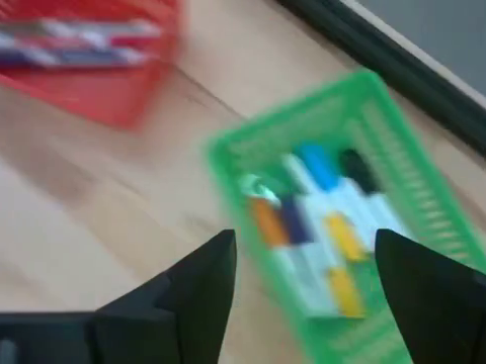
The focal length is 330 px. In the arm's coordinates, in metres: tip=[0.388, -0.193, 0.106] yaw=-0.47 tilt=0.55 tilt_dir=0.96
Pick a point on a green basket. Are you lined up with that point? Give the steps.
Green basket: pixel (346, 116)
Spot straight below the gripper: (275, 242)
Gap right in the image ≈ 0.047 m
Gap up in the image ≈ 0.084 m
Image right, in the arm's axes = (cos(yaw), sin(yaw)) = (cos(-0.47), sin(-0.47)) = (0.892, -0.453)
Image up, in the arm's axes = (-sin(yaw), cos(yaw)) = (0.453, 0.892)
Move = gap right × image right + gap up × image up = 0.047 × (0.892, -0.453) + 0.084 × (0.453, 0.892) = (0.080, 0.054) m
New position = tip + move = (0.388, -0.193) + (0.080, 0.054) = (0.468, -0.139) m
Length of the move = √(0.080² + 0.054²) = 0.097 m
Lined up (within 0.02 m)? 0.097 ≥ 0.02, so no
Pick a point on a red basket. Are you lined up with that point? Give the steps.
Red basket: pixel (105, 95)
Spot straight below the gripper: (275, 242)
Gap right in the image ≈ -0.124 m
Gap up in the image ≈ 0.104 m
Image right, in the arm's axes = (cos(yaw), sin(yaw)) = (cos(-0.47), sin(-0.47)) = (0.892, -0.453)
Image up, in the arm's axes = (-sin(yaw), cos(yaw)) = (0.453, 0.892)
Move = gap right × image right + gap up × image up = -0.124 × (0.892, -0.453) + 0.104 × (0.453, 0.892) = (-0.063, 0.149) m
New position = tip + move = (0.388, -0.193) + (-0.063, 0.149) = (0.325, -0.044) m
Length of the move = √((-0.063)² + 0.149²) = 0.162 m
Lined up (within 0.02 m)? 0.162 ≥ 0.02, so no
